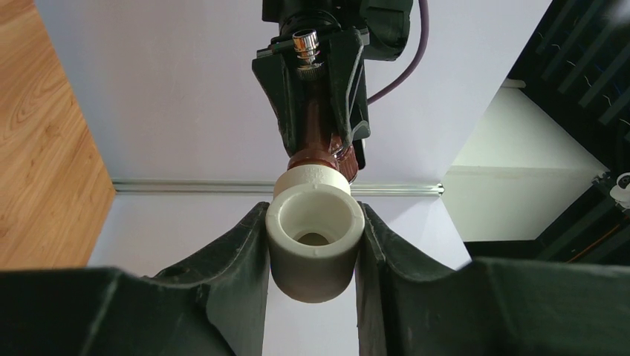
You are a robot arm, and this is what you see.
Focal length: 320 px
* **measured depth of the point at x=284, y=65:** 20 cm.
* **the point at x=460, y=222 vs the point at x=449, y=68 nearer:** The point at x=449, y=68.
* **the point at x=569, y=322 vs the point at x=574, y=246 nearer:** The point at x=569, y=322.
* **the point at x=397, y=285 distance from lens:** 7 cm.
